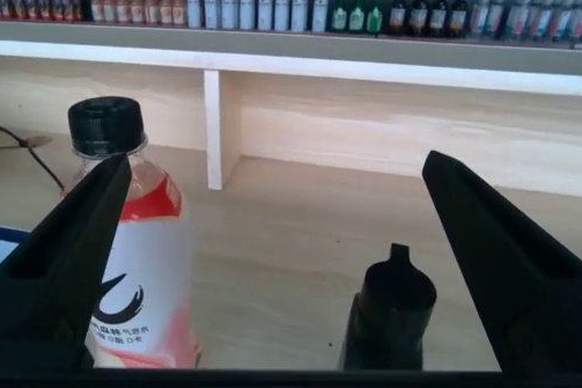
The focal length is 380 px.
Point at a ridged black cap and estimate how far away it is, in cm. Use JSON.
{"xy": [105, 117], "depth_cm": 15.0}
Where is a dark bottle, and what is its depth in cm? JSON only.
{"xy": [436, 23], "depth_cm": 158.6}
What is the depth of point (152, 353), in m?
0.196
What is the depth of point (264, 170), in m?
0.456
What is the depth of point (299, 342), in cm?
27.2
